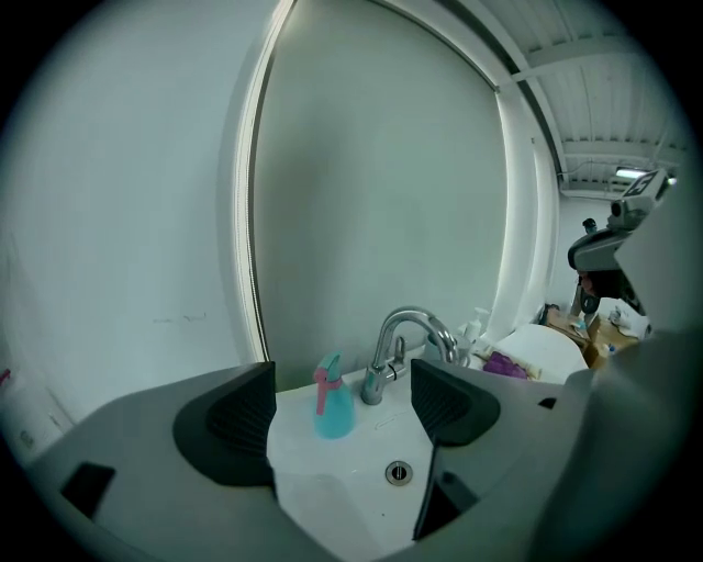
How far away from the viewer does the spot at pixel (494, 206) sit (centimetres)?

Around 76.7 cm.

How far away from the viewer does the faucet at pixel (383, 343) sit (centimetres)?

Around 28.7 cm.

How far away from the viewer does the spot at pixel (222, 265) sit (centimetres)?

Around 27.2 cm.

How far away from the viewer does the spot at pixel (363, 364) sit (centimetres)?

Around 58.9 cm.

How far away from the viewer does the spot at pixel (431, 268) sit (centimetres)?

Around 61.5 cm.

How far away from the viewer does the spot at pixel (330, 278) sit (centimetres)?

Around 46.0 cm.

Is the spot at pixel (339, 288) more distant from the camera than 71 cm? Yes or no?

No.

